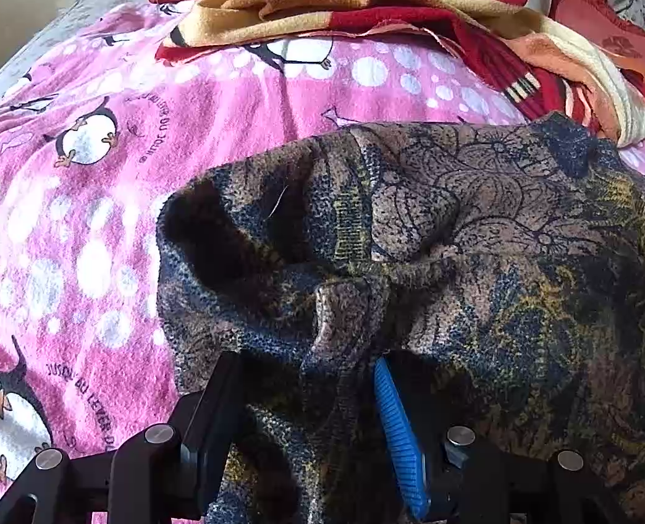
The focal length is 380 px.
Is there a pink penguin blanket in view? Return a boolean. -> true
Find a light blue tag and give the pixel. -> light blue tag not visible
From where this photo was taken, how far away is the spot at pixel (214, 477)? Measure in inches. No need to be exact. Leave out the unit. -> 3
